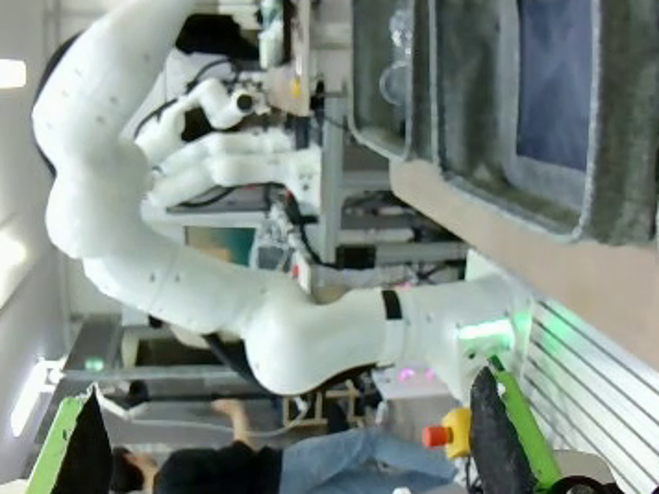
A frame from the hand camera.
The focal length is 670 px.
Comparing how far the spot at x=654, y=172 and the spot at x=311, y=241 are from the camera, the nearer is the spot at x=654, y=172.
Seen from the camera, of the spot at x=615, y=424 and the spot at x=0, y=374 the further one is the spot at x=0, y=374.
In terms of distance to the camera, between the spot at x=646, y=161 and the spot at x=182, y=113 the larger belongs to the spot at x=182, y=113.
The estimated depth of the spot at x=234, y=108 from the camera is 2.35 m.
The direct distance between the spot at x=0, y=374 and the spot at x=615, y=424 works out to 3.98 m.
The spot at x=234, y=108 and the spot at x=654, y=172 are 2.06 m apart.
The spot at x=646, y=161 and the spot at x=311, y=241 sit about 2.15 m from each other.
